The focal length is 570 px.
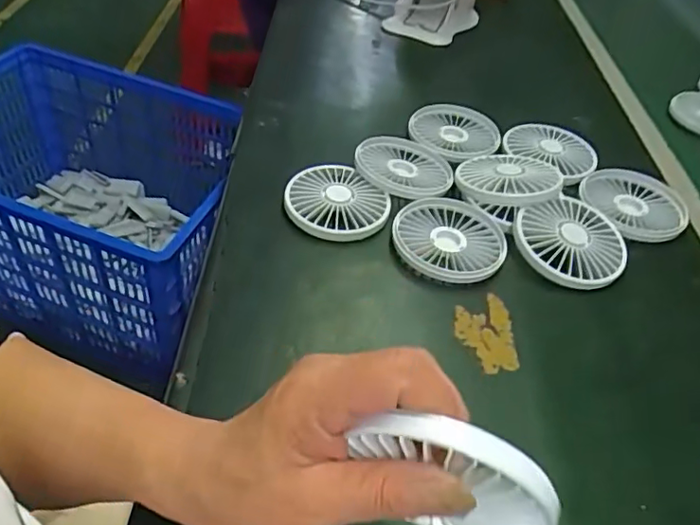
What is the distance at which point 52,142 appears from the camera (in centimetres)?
127.1

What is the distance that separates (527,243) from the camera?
18.35 inches

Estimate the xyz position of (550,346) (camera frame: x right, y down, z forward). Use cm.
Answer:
(14.0, 5.9, 41.1)

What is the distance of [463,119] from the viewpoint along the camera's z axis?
2.005 ft

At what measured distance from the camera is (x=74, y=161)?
1.337m

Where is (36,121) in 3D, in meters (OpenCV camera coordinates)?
(-0.699, -0.314, 1.218)

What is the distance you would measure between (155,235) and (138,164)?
0.179m

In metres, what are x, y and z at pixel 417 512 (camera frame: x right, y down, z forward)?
(0.024, 0.089, 0.205)

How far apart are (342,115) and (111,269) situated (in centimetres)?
50.9

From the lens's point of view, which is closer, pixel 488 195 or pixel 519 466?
pixel 519 466

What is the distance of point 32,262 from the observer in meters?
0.980

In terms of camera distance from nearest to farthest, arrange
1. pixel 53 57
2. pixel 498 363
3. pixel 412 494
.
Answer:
1. pixel 412 494
2. pixel 498 363
3. pixel 53 57

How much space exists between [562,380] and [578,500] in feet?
0.275

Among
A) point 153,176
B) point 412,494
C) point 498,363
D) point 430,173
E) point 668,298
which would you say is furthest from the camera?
point 153,176

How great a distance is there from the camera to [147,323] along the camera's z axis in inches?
40.27

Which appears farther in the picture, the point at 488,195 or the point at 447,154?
the point at 447,154

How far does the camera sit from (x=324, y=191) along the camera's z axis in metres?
0.478

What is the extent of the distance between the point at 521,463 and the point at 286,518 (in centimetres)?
8.9

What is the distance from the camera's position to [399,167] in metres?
0.520

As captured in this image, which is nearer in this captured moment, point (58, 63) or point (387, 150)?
point (387, 150)

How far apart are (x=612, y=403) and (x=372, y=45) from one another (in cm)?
54.3

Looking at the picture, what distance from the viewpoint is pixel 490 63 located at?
792 mm

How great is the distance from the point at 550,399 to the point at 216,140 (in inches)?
39.74
